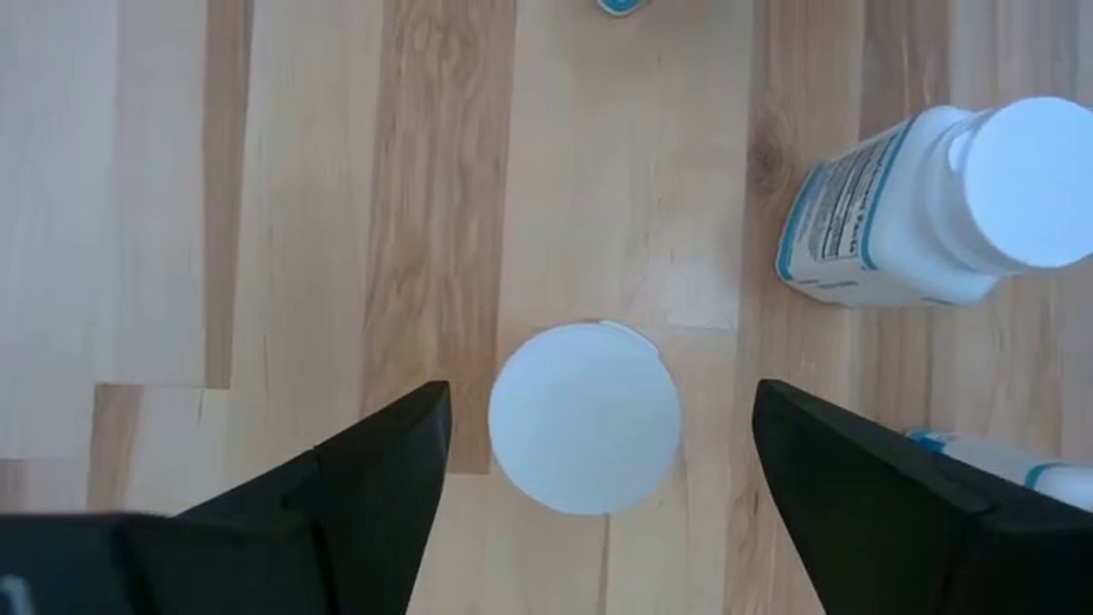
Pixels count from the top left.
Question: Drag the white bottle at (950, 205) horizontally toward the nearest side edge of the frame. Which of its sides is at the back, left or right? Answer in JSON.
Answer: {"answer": "left"}

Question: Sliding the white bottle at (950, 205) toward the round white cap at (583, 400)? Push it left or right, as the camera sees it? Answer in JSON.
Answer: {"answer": "left"}

